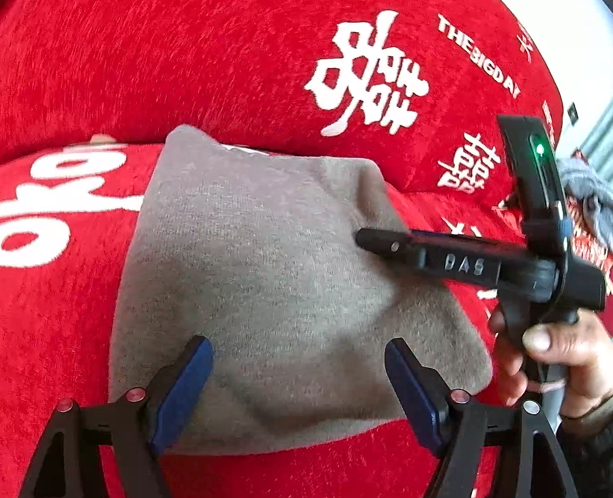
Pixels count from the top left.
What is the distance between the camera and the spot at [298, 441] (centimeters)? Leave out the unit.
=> 11.2
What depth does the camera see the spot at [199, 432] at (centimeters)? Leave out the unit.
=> 9.8
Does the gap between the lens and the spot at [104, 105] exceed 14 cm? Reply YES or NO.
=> YES.
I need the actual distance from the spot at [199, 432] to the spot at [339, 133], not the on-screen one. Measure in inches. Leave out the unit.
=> 14.3
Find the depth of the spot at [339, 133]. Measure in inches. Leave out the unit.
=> 13.7
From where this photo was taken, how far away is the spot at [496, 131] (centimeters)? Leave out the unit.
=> 45.0
